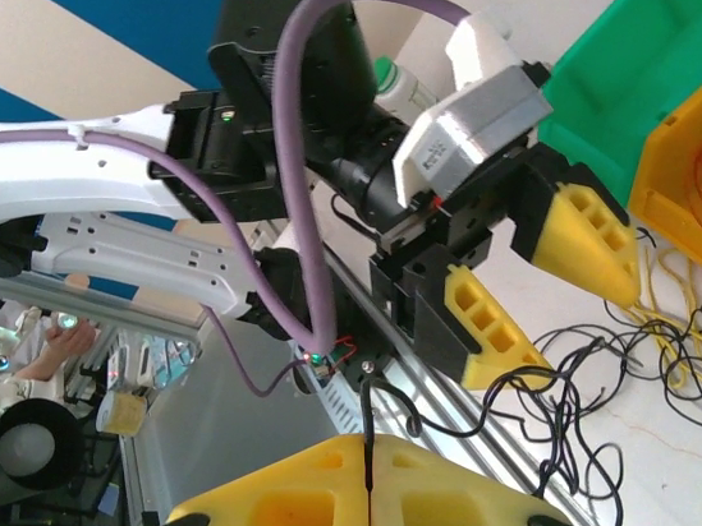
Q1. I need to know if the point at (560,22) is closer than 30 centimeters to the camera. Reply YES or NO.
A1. NO

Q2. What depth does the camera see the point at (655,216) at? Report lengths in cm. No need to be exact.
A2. approx. 36 centimeters

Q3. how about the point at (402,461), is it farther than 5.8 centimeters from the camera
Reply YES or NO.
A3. YES

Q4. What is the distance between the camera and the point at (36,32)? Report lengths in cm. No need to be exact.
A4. approx. 61 centimeters

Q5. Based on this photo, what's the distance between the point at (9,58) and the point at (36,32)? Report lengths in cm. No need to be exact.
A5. approx. 4 centimeters

